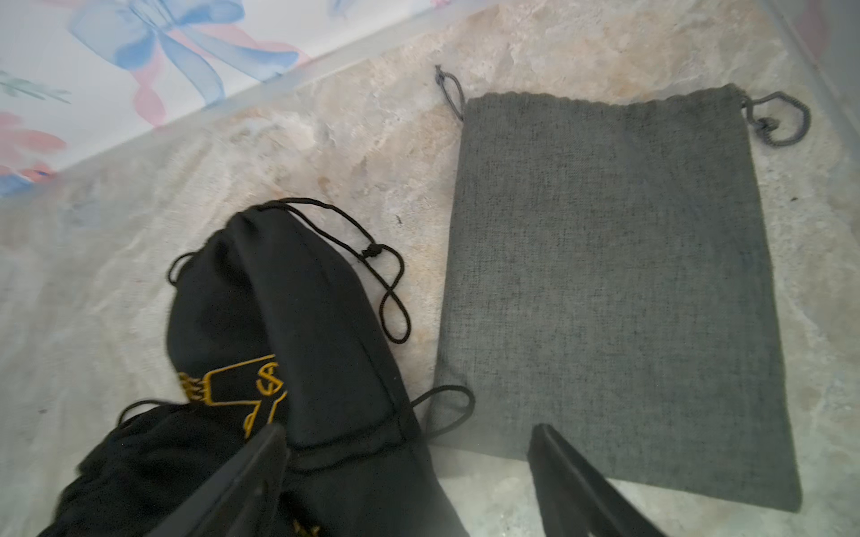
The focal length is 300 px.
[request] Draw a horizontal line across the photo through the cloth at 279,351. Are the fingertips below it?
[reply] Yes.
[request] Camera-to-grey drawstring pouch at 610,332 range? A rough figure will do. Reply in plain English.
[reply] About 7 inches.
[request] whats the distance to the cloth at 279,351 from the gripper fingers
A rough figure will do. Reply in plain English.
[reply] That's about 4 inches.
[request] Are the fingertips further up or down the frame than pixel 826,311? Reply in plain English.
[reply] The fingertips are further down in the frame.
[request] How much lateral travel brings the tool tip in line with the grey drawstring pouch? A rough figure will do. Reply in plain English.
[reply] Just about 5 inches to the right.
